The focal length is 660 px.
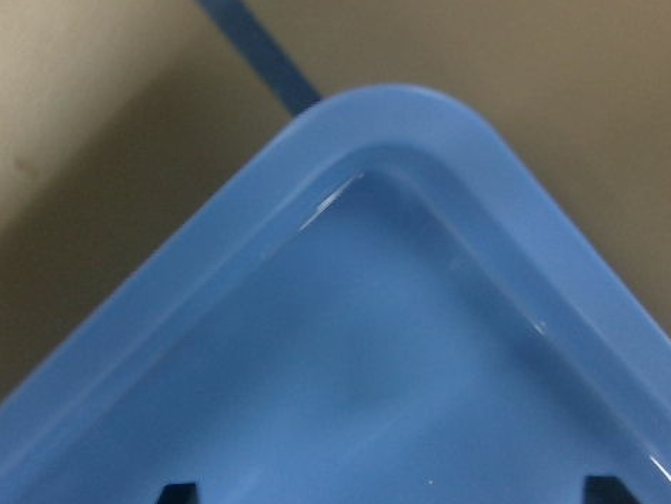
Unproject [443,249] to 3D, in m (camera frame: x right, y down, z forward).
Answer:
(0.033, -0.001, 0.202)

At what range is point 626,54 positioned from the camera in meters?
0.192

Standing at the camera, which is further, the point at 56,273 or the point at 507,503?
the point at 507,503

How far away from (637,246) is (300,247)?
0.343 ft

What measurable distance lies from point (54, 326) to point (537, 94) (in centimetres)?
16.2

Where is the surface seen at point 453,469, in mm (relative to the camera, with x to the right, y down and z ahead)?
(39, 72, 220)

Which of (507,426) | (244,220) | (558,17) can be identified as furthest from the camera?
(507,426)

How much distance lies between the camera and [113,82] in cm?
18.9

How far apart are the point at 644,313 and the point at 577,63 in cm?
7.4

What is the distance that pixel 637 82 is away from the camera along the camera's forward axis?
0.194m

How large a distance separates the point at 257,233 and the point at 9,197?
0.080 meters

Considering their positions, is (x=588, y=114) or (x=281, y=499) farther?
(x=281, y=499)

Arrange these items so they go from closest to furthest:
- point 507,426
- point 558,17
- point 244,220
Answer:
point 244,220
point 558,17
point 507,426

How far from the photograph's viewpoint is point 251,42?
18.8 centimetres

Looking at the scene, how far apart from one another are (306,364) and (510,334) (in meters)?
0.065

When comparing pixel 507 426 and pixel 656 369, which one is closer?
pixel 656 369

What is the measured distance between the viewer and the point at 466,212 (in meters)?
0.183

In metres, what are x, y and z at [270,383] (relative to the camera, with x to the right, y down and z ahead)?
(-0.021, 0.042, 0.211)

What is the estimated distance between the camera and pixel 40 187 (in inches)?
7.68

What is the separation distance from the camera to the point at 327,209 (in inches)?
7.82

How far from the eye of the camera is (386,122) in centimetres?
16.4

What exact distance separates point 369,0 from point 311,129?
4.8 cm

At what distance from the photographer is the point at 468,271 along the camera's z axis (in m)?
0.204
